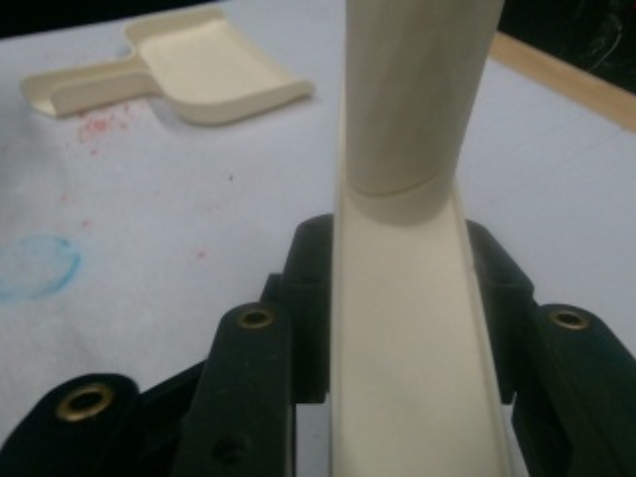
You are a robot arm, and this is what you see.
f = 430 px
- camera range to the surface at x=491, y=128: 31.0 centimeters
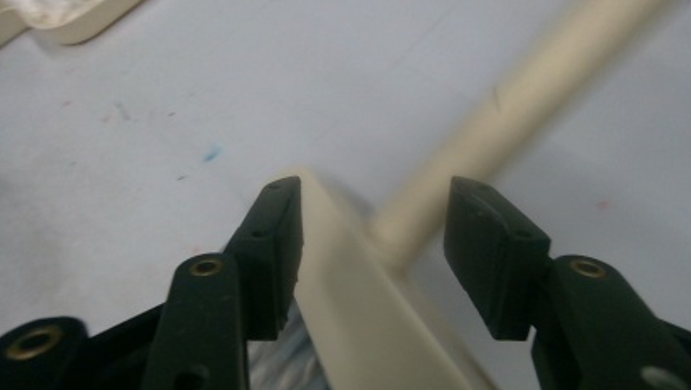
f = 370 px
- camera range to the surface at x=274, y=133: 21.6 centimeters
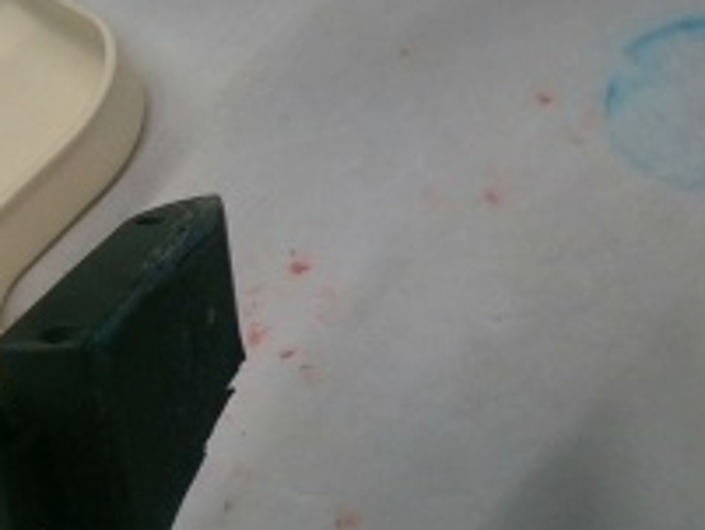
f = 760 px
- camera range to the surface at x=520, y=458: 13.6 centimeters
